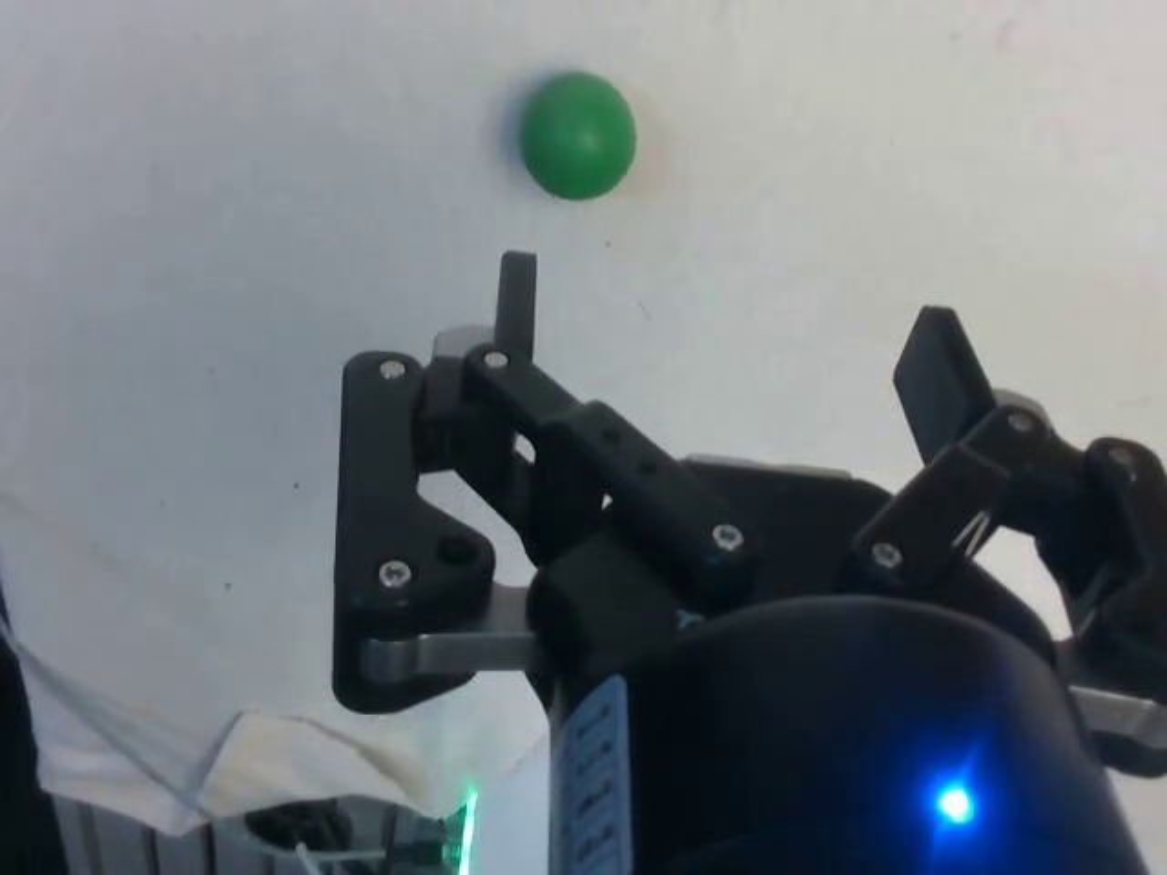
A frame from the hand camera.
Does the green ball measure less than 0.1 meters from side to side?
Yes
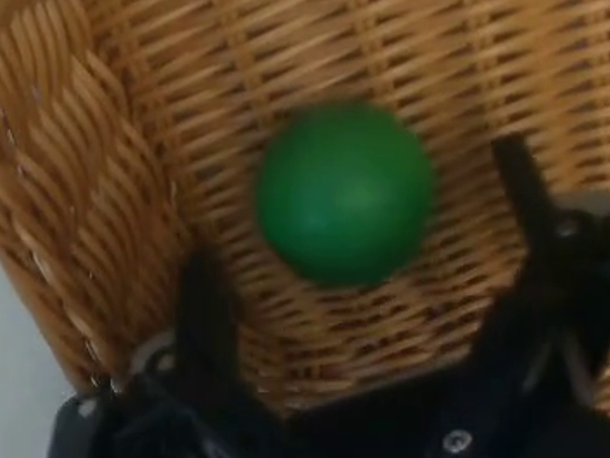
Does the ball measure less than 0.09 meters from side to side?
Yes
